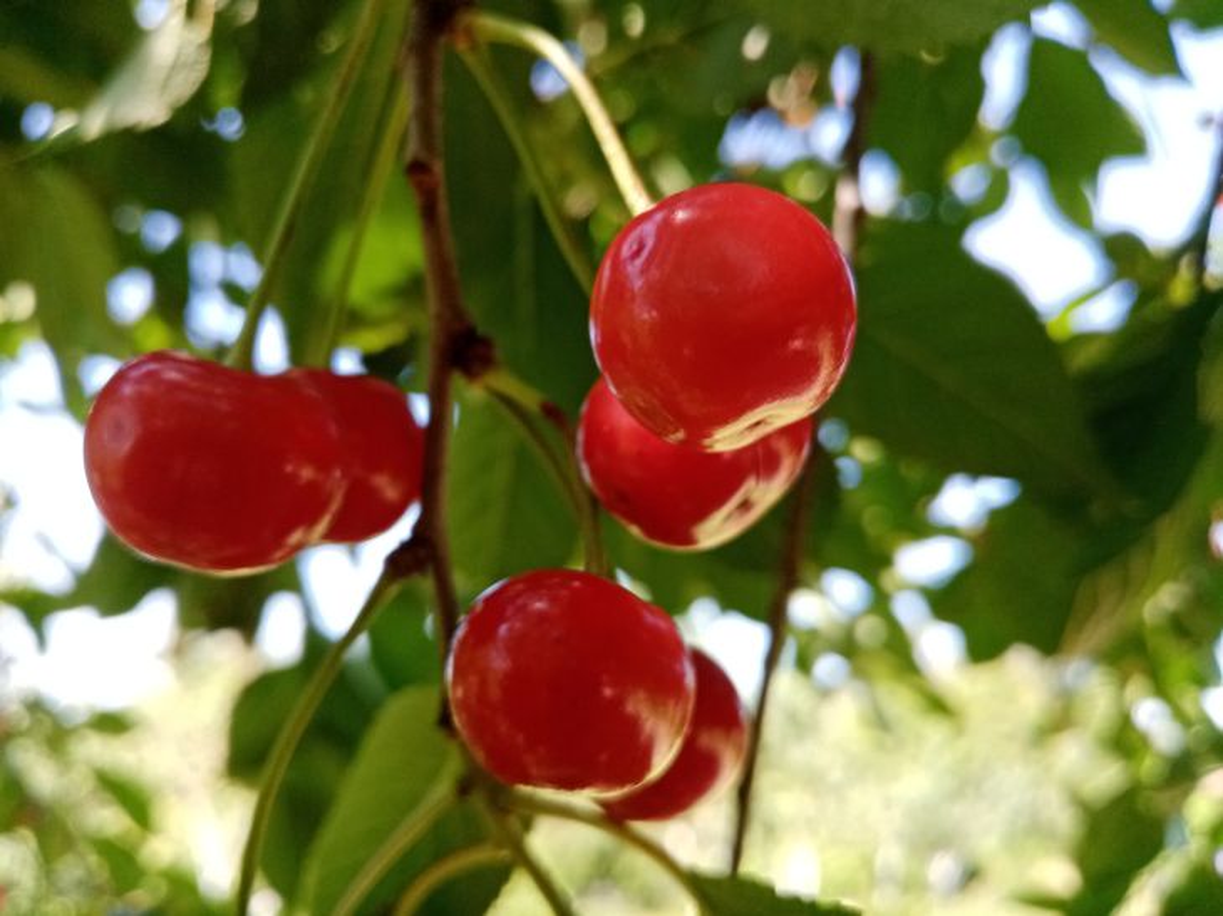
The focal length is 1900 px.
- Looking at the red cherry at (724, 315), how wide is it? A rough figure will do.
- about 2cm
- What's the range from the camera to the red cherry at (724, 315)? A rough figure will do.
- about 13cm
